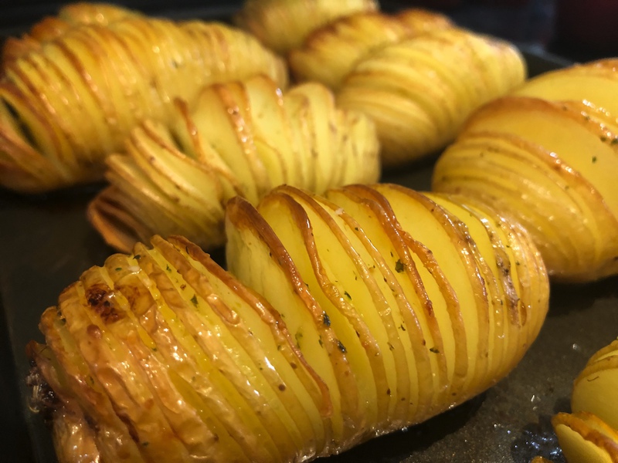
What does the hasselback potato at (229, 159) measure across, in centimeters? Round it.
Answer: 4
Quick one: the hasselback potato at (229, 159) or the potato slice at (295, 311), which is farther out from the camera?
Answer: hasselback potato
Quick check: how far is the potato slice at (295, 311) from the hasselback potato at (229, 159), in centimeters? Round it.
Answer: 6
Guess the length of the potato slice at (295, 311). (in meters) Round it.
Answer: 0.05
